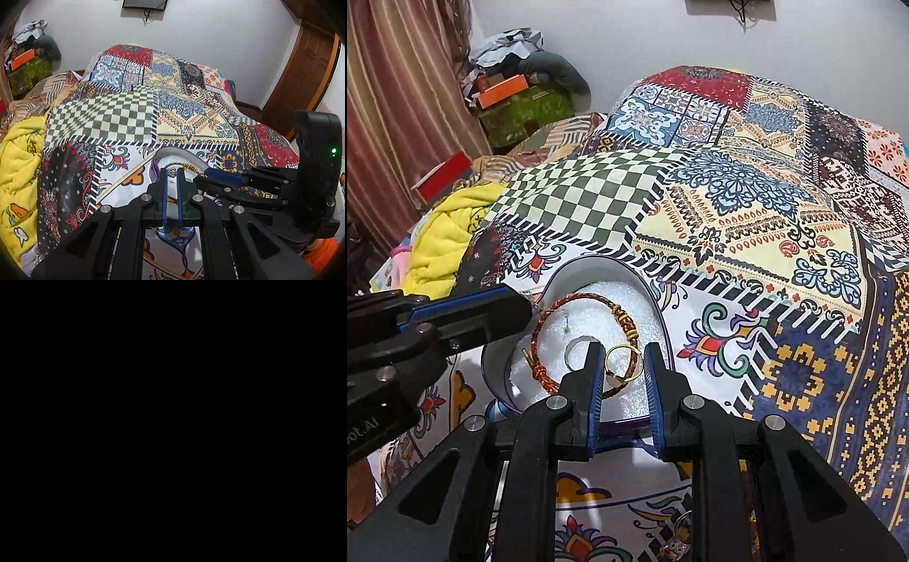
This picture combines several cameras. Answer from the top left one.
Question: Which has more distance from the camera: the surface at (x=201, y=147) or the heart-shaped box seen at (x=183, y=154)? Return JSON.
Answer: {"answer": "surface at (x=201, y=147)"}

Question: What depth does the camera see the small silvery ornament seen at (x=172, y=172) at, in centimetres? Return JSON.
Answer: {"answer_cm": 16.3}

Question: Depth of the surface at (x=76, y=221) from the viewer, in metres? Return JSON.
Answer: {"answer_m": 0.110}

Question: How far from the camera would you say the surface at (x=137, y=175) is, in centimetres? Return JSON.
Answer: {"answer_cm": 16.7}

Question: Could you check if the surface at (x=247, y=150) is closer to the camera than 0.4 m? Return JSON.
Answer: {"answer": true}

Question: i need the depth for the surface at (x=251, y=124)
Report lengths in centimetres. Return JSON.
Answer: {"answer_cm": 39.7}

